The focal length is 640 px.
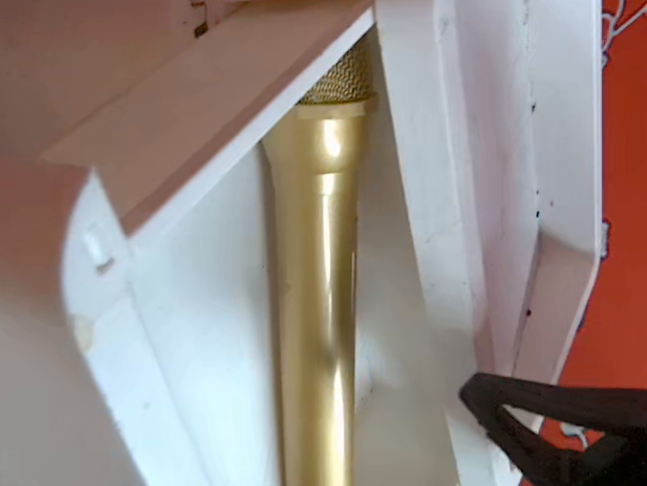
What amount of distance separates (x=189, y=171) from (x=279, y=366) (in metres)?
0.178

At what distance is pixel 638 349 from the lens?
786 millimetres

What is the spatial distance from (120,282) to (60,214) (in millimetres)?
17

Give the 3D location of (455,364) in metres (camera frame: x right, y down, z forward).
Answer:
(0.055, 0.045, 0.270)

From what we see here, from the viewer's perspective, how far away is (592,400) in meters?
0.263

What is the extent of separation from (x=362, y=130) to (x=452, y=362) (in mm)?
97

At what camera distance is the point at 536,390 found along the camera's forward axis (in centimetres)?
26.5

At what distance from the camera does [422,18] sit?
0.625 ft

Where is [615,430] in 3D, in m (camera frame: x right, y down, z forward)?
(0.116, 0.068, 0.259)

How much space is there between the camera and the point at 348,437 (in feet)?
0.974

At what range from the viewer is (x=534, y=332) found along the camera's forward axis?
0.401 metres

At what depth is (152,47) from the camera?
9.31 inches

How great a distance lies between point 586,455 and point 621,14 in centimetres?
69.0

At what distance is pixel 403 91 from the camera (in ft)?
0.680

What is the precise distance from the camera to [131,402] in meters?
0.129

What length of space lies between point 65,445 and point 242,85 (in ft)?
0.298

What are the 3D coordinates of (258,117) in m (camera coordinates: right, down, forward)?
(-0.015, -0.029, 0.154)

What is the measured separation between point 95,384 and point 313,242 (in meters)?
0.149
